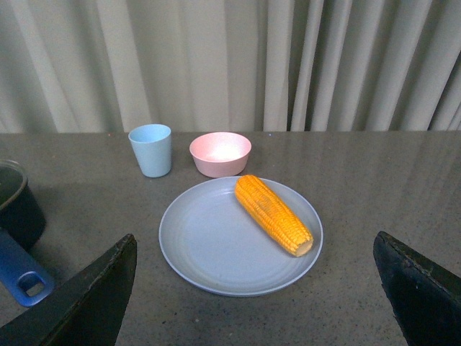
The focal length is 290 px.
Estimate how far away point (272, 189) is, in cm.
47.5
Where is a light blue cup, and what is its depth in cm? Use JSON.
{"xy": [154, 165], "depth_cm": 54.1}
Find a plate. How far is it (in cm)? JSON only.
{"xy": [213, 244], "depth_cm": 40.5}
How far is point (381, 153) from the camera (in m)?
0.64
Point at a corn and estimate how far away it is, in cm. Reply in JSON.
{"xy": [260, 201], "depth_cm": 41.7}
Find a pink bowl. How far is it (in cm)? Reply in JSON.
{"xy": [220, 153], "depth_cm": 61.7}
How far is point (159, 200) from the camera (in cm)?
50.0
